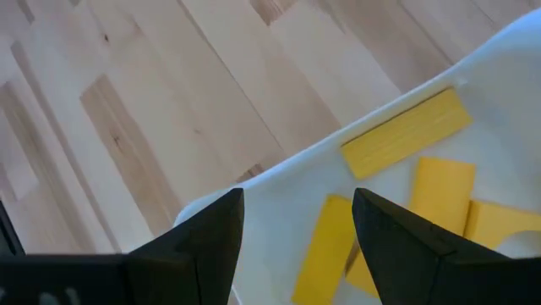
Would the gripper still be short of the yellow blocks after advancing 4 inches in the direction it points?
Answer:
No
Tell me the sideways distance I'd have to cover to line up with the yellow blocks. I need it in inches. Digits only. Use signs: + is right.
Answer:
2.9
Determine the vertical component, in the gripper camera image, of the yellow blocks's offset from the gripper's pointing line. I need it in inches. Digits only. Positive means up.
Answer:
0.3
